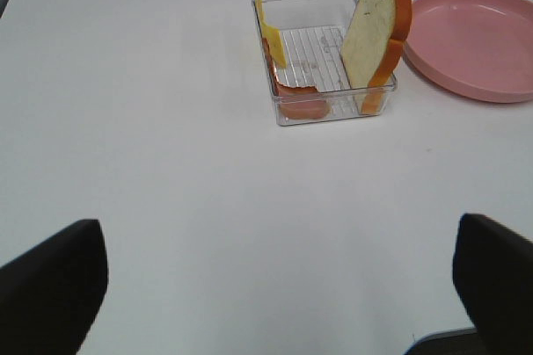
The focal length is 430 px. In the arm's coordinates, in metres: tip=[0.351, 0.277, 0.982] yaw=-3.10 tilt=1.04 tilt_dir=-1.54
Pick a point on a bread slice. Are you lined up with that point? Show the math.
Bread slice: pixel (380, 25)
Where the gripper would land, going straight down: below the picture
Gap right in the picture ≈ 0.108 m
Gap up in the picture ≈ 0.310 m
Picture right, in the arm's axes = (cos(yaw), sin(yaw)) = (cos(-3.10), sin(-3.10)) = (-0.999, -0.042)
Picture up, in the arm's axes = (-sin(yaw), cos(yaw)) = (0.042, -0.999)
Move = gap right · picture right + gap up · picture up = 0.108 · (-0.999, -0.042) + 0.310 · (0.042, -0.999) = (-0.095, -0.314) m
Target = tip + move = (0.351, 0.277) + (-0.095, -0.314) = (0.256, -0.037) m
Distance to move = √((-0.095)² + (-0.314)²) = 0.328 m
Lined up (within 0.02 m)? 0.328 ≥ 0.02, so no
